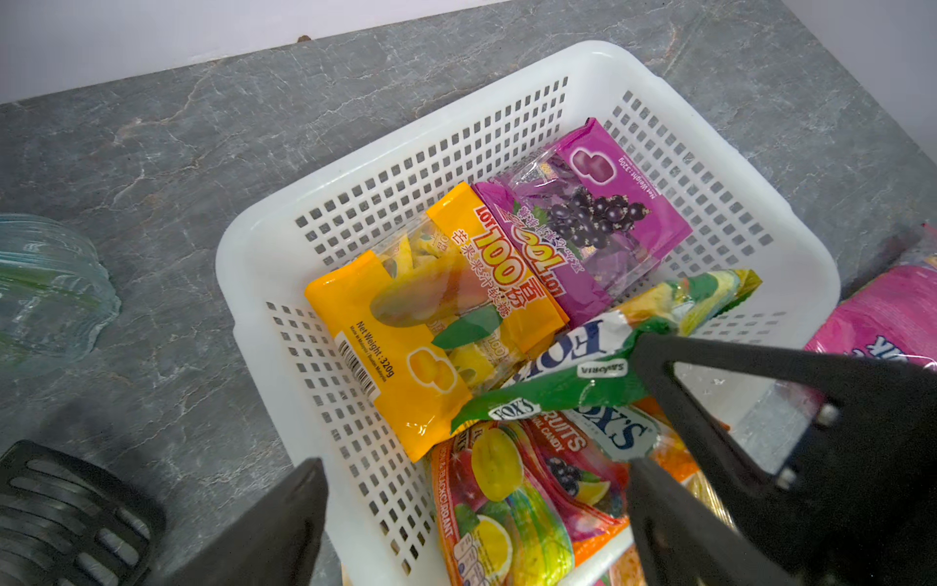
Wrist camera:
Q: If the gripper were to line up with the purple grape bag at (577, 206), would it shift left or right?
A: right
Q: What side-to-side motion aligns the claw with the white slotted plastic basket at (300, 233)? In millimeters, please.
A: 118 millimeters to the left
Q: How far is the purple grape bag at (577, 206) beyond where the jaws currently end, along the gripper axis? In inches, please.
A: 8.3 inches
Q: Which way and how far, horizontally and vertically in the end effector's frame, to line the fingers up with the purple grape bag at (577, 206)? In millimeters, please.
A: 87 millimeters to the right and 21 millimeters up
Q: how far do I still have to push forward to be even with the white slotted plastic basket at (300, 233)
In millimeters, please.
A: 155 millimeters
